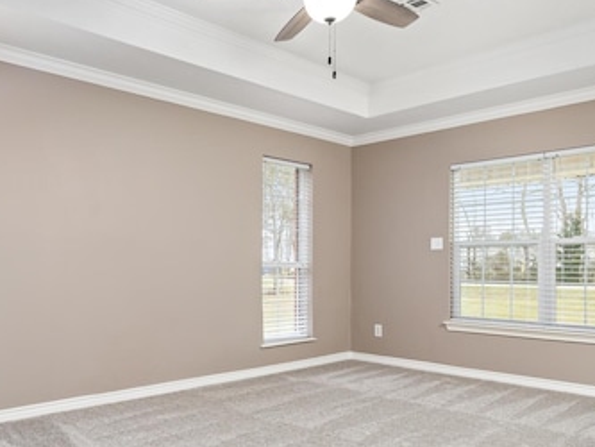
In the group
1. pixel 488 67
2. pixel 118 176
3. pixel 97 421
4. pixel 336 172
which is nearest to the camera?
pixel 97 421

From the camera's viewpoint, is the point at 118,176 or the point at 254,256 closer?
the point at 118,176

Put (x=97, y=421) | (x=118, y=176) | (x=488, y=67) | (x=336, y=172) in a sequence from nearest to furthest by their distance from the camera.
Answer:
(x=97, y=421)
(x=118, y=176)
(x=488, y=67)
(x=336, y=172)

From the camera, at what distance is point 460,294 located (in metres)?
5.75

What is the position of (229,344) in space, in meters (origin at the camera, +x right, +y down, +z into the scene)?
(-0.64, 1.12, 4.96)

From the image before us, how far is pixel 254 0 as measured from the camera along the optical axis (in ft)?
12.6

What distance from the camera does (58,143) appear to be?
12.6 feet

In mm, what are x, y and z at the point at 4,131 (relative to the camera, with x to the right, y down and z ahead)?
(-1986, -628, 3544)

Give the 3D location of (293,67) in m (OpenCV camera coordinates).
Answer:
(-0.07, -1.30, 4.90)

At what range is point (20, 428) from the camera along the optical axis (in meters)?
3.21

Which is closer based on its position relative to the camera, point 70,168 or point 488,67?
point 70,168

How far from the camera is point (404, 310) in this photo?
19.6 ft

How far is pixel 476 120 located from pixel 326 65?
5.17 ft

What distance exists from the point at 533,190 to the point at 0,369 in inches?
186

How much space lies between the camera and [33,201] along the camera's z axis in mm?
3654

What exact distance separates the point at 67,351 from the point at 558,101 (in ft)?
15.0

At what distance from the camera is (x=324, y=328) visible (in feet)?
19.7

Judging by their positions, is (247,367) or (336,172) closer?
(247,367)

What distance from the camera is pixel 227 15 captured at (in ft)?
13.2

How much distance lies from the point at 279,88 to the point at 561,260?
2877 mm

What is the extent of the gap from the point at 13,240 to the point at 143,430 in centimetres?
157

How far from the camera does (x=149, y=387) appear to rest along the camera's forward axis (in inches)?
167

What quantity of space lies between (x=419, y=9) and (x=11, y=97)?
9.38ft
